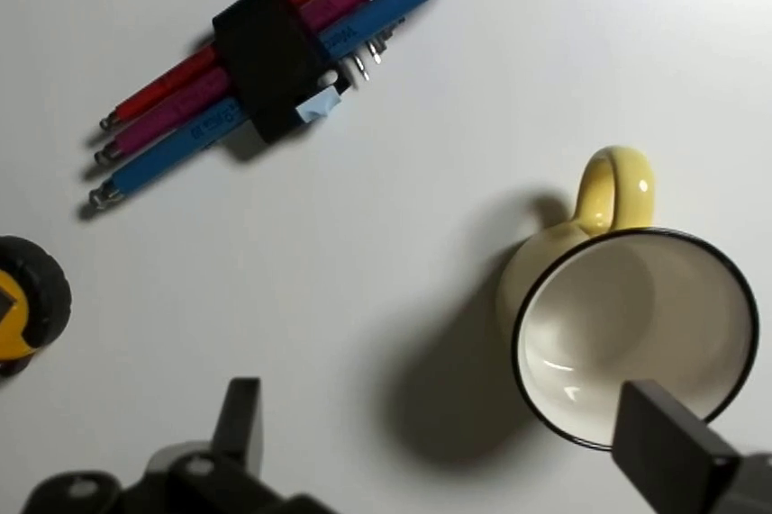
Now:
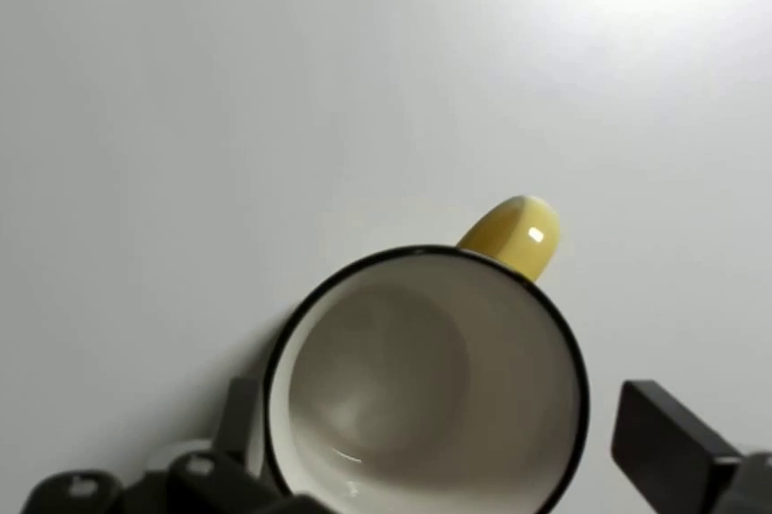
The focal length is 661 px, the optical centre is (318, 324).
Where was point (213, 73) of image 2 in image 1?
[308, 361]
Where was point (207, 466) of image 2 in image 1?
on the gripper
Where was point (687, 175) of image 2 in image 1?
hidden
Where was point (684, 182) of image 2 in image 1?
hidden
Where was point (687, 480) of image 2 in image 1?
on the gripper
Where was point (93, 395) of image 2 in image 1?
out of view
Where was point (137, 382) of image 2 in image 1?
out of view
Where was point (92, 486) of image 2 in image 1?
on the gripper
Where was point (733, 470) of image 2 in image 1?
on the gripper
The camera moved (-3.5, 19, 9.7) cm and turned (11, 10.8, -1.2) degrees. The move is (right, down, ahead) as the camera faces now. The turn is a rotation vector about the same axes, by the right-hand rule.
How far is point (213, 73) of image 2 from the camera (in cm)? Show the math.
Match in image 1: (308, 361)
Lens distortion: small
Corrected for the turn = (308, 361) rotated by (-11, -10.8, 1.2) degrees = (177, 492)
Shift in y = 492 − 73 = 419 px
Pixels from centre = 492 − 324 = 168 px
Depth = (focal length × move down − pixels from centre × move ahead) ÷ shift = (661 × 19 − 168 × 9.7) ÷ 419 = (12559 − 1629.6) ÷ 419 = 10929.4 ÷ 419 = 26.1 cm
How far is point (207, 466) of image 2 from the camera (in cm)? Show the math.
Match in image 1: it moves with the camera, so can't triangulate
Depth ≈ 11.5 cm
